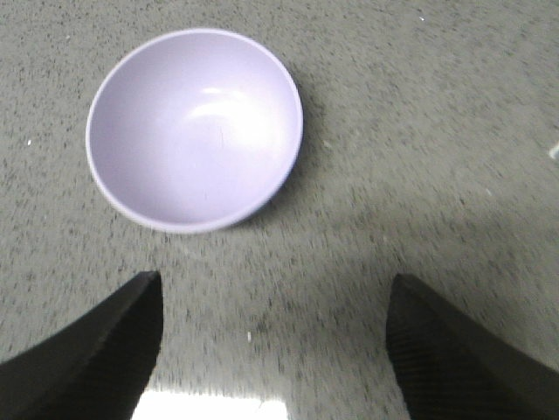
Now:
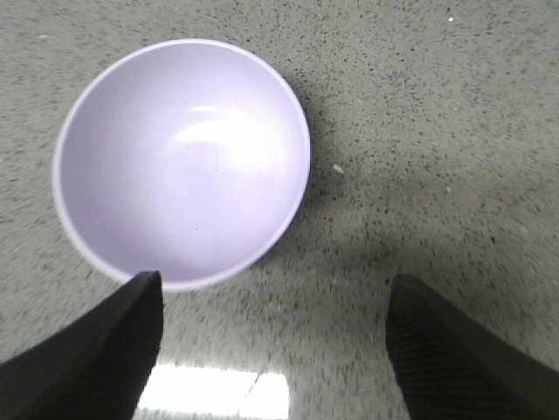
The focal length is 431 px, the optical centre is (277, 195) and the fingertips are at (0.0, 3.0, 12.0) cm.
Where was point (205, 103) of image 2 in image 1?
[213, 87]
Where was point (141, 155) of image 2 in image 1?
[157, 131]
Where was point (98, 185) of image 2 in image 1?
[121, 152]
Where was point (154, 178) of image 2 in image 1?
[168, 151]
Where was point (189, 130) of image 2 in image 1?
[199, 111]
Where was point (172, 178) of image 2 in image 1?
[184, 152]
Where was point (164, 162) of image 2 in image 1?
[177, 138]
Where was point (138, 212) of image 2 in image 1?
[155, 179]
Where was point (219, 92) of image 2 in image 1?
[225, 77]
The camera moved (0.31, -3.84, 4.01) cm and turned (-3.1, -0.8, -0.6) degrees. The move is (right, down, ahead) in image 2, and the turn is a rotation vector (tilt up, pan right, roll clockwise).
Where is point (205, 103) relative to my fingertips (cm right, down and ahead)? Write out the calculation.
Match in image 1: (213, 87)
Lens distortion: small
Corrected for the turn = (213, 87) rotated by (3.1, 0.8, 0.6) degrees = (219, 61)
Shift in y = 61 − 103 = -42 px
Pixels from centre = 61 − 195 = -134 px
Depth = (focal length × move down − pixels from centre × move ahead) / shift = (431 × (-3.84) − (-134) × 4.01) / (-42) = (-1655.04 − (-537.34)) / (-42) = -1117.7 / (-42) = 26.6 cm
Right of the camera = (x − centre x) × depth / focal length = (205 − 277) × 26.6 / 431 = -4.4 cm
Down from the camera = (y − centre y) × depth / focal length = (103 − 195) × 26.6 / 431 = -5.7 cm
Offset = (right, down, depth) − fingertips = (-4.4, -5.7, 26.6) − (0.0, 3.0, 12.0) = (-4.4, -8.7, 14.6) cm
Between the fingers? no
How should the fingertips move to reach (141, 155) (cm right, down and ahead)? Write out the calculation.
Match in image 1: (157, 131)
Lens distortion: small
Corrected for the turn = (157, 131) rotated by (3.1, 0.8, 0.6) degrees = (163, 106)
Shift in y = 106 − 155 = -49 px
Pixels from centre = 106 − 195 = -89 px
Depth = (focal length × move down − pixels from centre × move ahead) / shift = (431 × (-3.84) − (-89) × 4.01) / (-49) = (-1655.04 − (-356.89)) / (-49) = -1298.15 / (-49) = 26.5 cm
Right of the camera = (x − centre x) × depth / focal length = (141 − 277) × 26.5 / 431 = -8.4 cm
Down from the camera = (y − centre y) × depth / focal length = (155 − 195) × 26.5 / 431 = -2.5 cm
Offset = (right, down, depth) − fingertips = (-8.4, -2.5, 26.5) − (0.0, 3.0, 12.0) = (-8.4, -5.5, 14.5) cm
Between the fingers? no
